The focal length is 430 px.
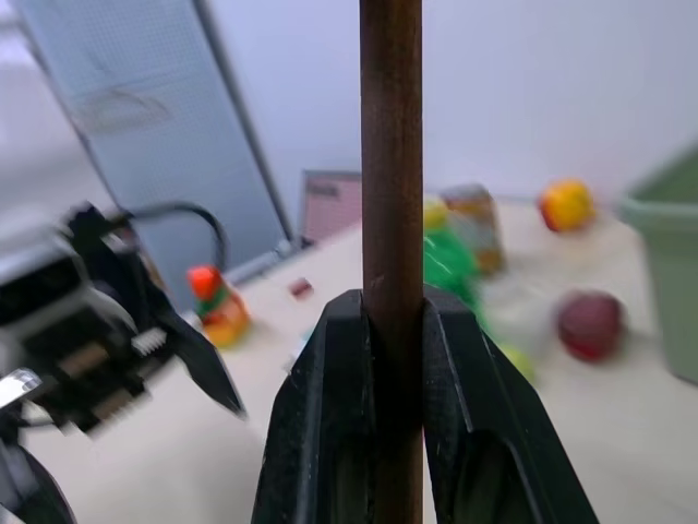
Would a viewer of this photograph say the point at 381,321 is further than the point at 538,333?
No

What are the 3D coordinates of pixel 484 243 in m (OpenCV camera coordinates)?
(0.171, -0.021, 0.519)

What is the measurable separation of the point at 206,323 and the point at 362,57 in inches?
21.37

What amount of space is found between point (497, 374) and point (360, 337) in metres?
0.022

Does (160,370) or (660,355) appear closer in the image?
(160,370)

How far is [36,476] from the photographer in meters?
0.185

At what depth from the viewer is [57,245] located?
0.703 feet

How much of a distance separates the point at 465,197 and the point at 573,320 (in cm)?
19.0

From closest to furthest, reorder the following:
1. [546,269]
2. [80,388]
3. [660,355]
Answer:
[80,388] → [660,355] → [546,269]

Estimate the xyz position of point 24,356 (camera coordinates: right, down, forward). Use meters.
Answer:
(-0.158, 0.047, 0.211)

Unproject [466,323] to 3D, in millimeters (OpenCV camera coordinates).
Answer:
(21, 11, 73)

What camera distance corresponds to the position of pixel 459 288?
371 mm

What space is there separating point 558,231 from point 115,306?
1.833 ft

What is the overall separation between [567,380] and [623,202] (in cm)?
15.9

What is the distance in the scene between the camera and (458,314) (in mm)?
76

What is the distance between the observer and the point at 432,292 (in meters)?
0.086

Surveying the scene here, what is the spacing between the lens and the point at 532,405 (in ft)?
0.202

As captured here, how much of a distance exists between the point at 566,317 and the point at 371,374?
1.210 ft

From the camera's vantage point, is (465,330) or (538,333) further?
(538,333)

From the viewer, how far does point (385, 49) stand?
7.5cm

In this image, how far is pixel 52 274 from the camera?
0.211 metres

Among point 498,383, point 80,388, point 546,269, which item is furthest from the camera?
point 546,269

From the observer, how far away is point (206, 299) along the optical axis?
0.568m
